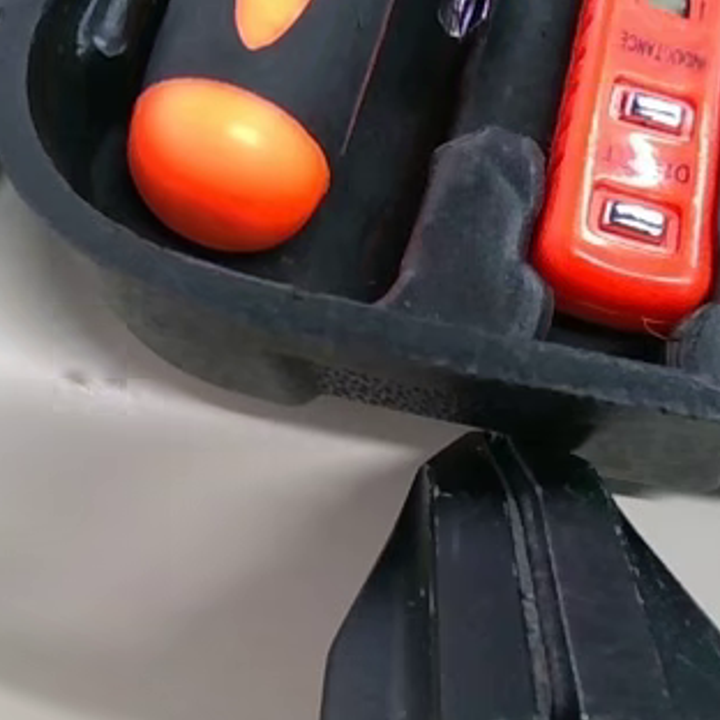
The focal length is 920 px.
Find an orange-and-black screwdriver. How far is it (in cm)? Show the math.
Pixel: (280, 1)
Opposite edges: (169, 7), (368, 75)
Size in pixels = sqrt((368 - 169)^2 + (75 - 7)^2) = 210 px
True size: about 2.2 cm
Depth = focal length * true size / size in pixels = 920 * 2.2 / 210 = 9.6 cm
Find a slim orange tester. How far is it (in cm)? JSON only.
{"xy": [624, 243], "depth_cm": 9.0}
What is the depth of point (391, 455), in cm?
10.4
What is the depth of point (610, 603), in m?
0.066
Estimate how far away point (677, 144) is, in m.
0.095
